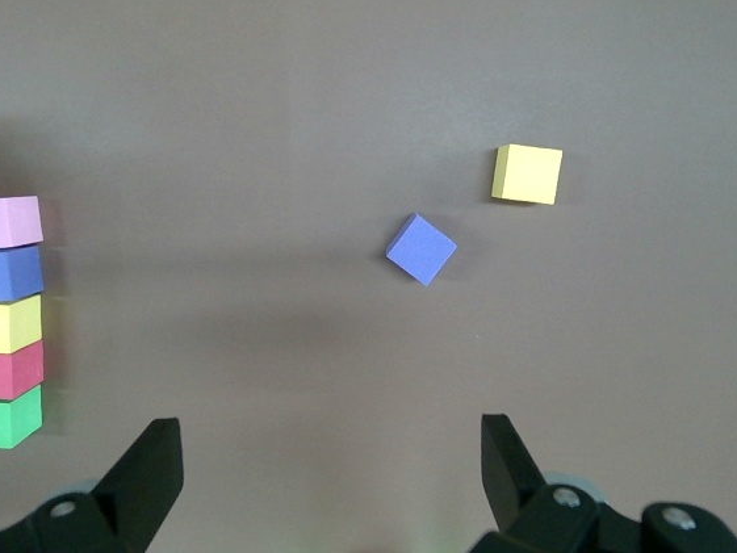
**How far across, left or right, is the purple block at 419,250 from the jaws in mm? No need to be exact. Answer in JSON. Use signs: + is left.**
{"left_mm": -77}

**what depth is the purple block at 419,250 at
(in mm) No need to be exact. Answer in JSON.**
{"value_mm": 591}

